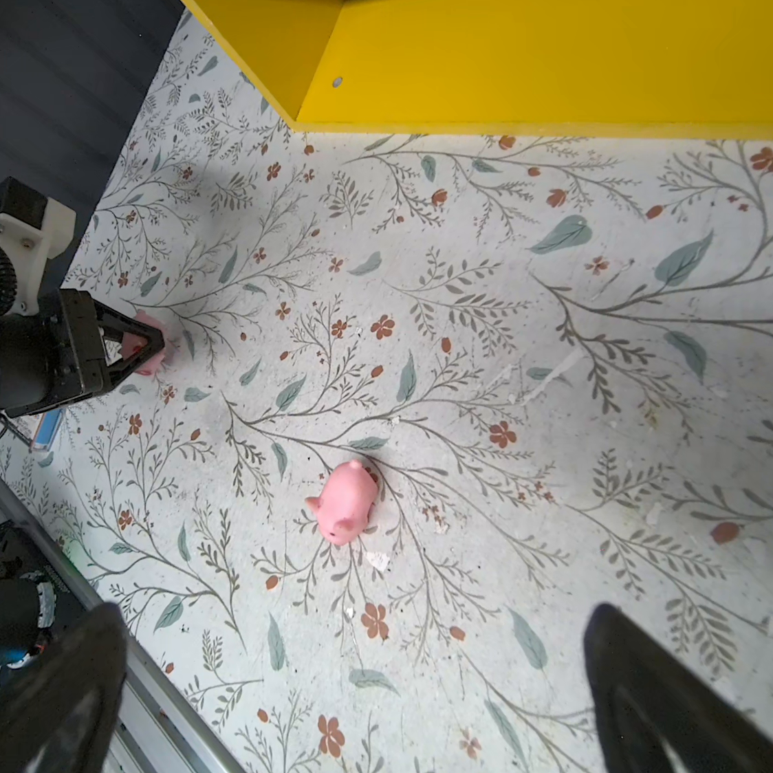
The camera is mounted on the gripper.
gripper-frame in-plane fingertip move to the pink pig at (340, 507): left: 1 cm, then down: 10 cm
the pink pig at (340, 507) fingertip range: 18 cm
